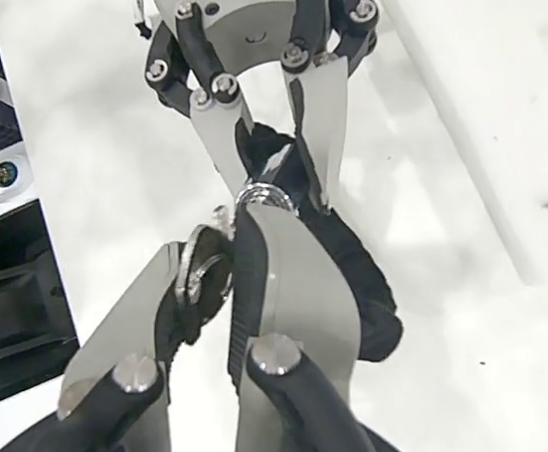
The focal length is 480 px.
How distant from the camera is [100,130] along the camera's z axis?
474 mm

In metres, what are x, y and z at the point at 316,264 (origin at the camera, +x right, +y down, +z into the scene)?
(0.009, 0.009, 0.108)

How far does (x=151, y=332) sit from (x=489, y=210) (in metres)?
0.330

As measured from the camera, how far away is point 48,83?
1.624ft

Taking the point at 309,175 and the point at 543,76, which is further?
the point at 543,76

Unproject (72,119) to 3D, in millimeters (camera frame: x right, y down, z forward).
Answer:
(-213, -112, 483)

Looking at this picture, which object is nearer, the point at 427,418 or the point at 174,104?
the point at 174,104

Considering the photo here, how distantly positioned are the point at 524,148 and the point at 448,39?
0.098 metres

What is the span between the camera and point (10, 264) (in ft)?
2.731

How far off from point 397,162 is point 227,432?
0.276 meters

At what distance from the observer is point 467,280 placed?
1.253 feet

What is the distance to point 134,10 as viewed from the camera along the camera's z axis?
0.476 metres

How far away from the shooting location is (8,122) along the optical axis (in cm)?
93.3

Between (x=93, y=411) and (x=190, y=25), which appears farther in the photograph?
(x=190, y=25)

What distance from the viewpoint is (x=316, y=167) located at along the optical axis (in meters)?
0.162

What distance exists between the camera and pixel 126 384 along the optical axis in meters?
0.080

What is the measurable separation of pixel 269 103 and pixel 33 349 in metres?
0.626
